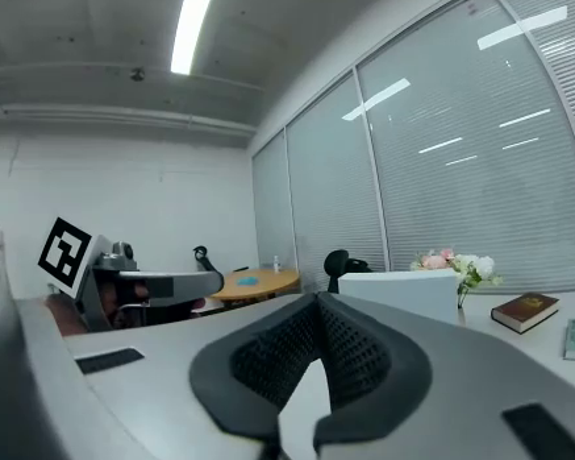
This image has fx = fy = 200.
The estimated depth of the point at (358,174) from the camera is 134 cm.
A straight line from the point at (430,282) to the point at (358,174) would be 116 cm long.
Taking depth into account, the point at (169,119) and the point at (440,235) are 317 cm apart.
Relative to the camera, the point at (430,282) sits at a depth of 33 cm.
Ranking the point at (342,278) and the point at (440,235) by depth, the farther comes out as the point at (440,235).
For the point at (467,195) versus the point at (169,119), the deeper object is the point at (169,119).
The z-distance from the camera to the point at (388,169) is 112 cm.
